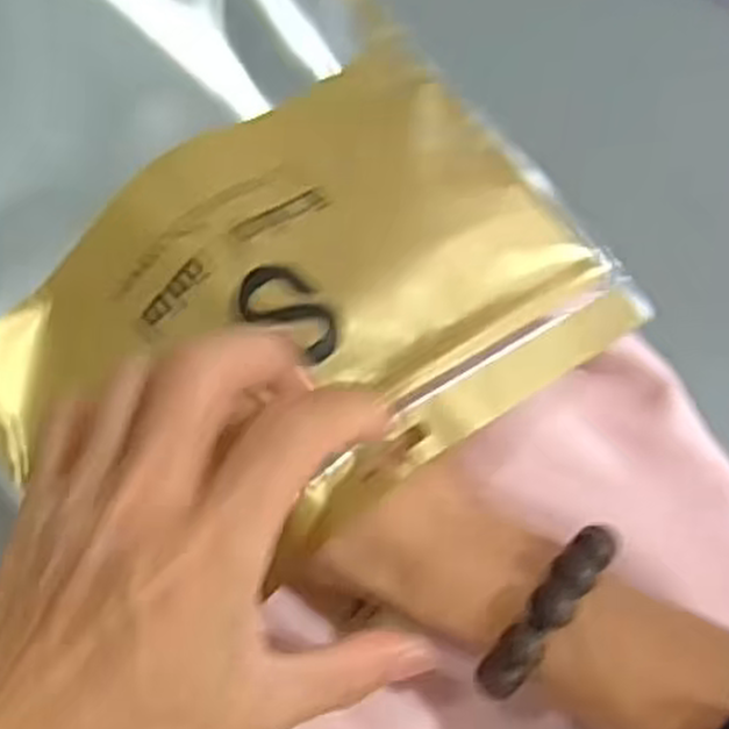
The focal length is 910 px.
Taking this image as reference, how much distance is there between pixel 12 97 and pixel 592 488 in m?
0.28

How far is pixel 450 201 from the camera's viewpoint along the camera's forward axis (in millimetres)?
367

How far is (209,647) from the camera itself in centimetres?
23.1

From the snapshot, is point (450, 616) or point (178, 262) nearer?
point (450, 616)

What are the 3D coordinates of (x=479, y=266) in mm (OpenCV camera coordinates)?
(41, -33, 356)

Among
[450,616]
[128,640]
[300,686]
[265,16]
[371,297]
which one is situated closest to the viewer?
[128,640]

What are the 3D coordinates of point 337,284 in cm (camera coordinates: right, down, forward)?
(-1.1, -2.7, 33.7)

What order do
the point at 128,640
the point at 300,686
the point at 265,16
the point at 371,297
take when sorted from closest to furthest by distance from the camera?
the point at 128,640 < the point at 300,686 < the point at 371,297 < the point at 265,16

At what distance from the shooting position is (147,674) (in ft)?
0.73

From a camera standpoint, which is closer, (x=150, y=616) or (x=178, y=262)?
(x=150, y=616)

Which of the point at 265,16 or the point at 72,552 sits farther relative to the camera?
the point at 265,16

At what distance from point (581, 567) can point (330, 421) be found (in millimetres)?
95

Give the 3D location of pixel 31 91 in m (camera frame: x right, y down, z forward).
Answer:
(-0.138, -0.110, 0.388)

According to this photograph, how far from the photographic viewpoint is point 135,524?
0.23 m

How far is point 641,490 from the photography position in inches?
13.67

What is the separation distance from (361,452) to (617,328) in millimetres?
114

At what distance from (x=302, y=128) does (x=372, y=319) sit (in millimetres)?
92

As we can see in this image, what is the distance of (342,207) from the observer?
0.36 metres

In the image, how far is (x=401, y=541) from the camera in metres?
0.30

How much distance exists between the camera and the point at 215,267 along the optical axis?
33.8cm

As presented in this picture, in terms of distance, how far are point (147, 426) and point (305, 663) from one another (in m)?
0.09

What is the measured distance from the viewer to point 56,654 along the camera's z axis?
8.87 inches

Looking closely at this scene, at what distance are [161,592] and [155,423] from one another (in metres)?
0.05
